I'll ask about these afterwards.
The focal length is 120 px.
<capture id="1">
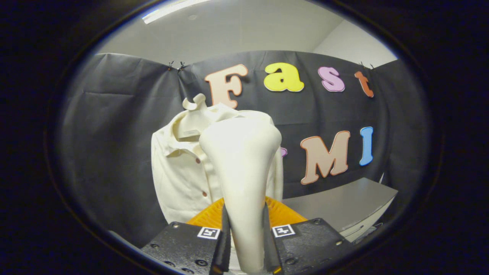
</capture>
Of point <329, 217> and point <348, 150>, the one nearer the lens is point <329, 217>.
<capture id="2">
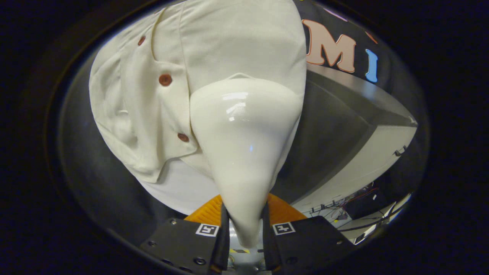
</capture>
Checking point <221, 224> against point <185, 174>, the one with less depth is point <221, 224>.
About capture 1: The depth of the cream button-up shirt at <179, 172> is 287mm.
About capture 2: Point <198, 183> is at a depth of 197mm.
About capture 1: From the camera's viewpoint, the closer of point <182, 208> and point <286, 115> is point <182, 208>.
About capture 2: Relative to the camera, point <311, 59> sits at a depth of 352mm.
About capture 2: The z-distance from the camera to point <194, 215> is 82mm.
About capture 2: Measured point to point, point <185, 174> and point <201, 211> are 112mm apart.
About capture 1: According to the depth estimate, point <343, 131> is 564mm from the camera.
